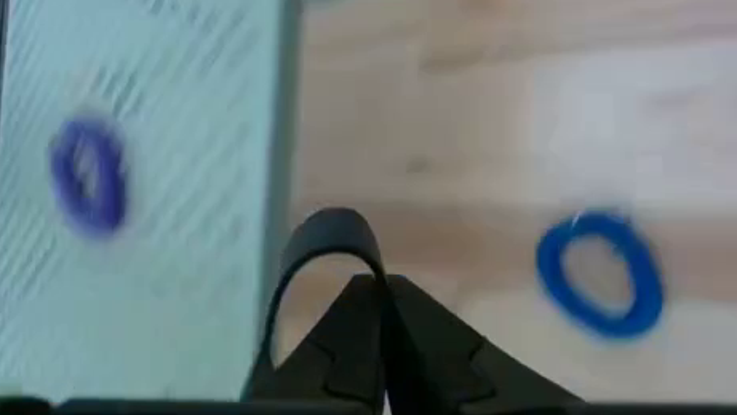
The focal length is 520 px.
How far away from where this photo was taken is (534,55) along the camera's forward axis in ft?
0.86

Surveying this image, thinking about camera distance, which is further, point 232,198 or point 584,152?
point 584,152

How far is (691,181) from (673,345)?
2.69 inches

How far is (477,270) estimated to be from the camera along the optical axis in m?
0.27

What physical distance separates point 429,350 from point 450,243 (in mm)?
208

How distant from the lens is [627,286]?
0.23 metres

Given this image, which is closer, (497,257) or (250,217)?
(250,217)

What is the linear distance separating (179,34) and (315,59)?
14.8 centimetres

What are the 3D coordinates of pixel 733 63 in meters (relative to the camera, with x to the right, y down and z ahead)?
(0.146, -0.058, 0.219)

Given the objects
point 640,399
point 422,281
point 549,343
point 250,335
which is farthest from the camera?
point 422,281

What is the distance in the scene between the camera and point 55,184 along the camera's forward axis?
243 millimetres

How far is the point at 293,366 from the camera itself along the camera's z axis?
6.7 cm

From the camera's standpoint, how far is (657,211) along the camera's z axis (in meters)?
0.23

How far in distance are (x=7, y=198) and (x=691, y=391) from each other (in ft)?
1.12

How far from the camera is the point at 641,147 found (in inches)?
9.23

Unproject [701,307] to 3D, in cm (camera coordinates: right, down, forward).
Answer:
(13.3, 4.0, 21.9)

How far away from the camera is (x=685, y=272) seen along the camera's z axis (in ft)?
0.73

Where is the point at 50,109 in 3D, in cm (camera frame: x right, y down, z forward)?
(-16.0, -5.0, 25.0)

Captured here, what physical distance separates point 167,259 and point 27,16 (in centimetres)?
18.7

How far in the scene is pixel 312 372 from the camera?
65 mm

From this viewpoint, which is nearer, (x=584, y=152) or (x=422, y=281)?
(x=584, y=152)

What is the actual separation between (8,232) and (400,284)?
261 millimetres

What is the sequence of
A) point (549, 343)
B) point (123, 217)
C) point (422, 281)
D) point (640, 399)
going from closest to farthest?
1. point (123, 217)
2. point (640, 399)
3. point (549, 343)
4. point (422, 281)
